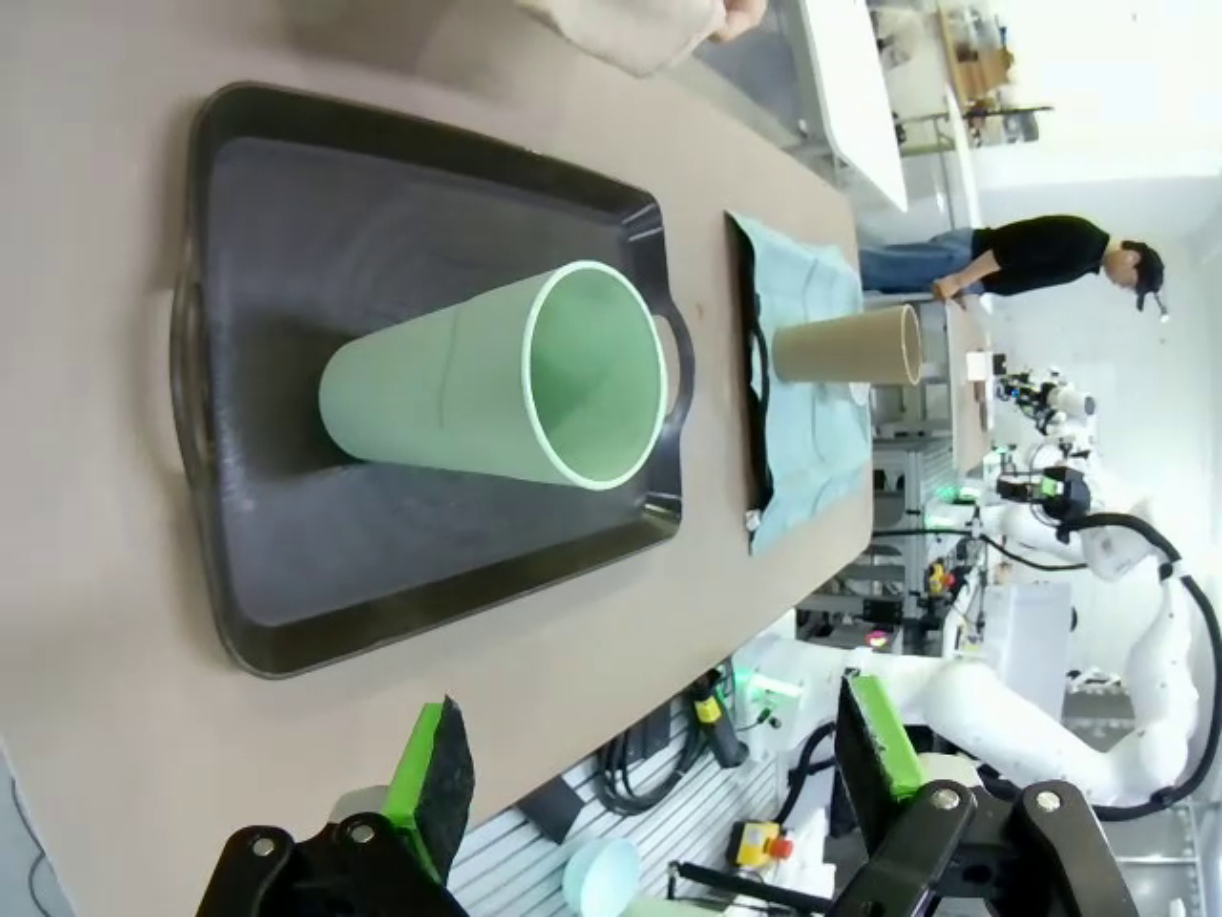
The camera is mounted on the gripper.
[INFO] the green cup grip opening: 7.4 centimetres
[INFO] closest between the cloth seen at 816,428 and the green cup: the green cup
